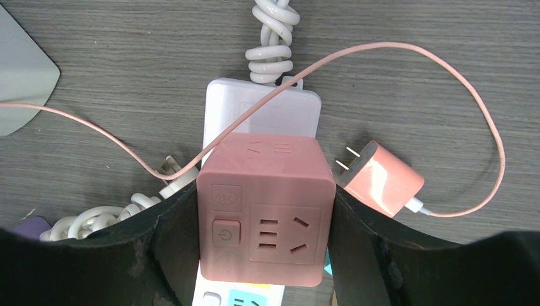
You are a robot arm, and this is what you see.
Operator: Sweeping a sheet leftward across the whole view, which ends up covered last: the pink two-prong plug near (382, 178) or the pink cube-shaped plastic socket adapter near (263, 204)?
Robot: the pink cube-shaped plastic socket adapter
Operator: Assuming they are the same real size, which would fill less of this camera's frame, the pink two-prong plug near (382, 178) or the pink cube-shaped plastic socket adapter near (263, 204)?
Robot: the pink two-prong plug
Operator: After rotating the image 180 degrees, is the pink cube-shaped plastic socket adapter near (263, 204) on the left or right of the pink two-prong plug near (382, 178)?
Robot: right
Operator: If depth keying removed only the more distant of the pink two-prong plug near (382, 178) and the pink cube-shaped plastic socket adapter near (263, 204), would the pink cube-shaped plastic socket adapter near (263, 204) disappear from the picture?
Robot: no
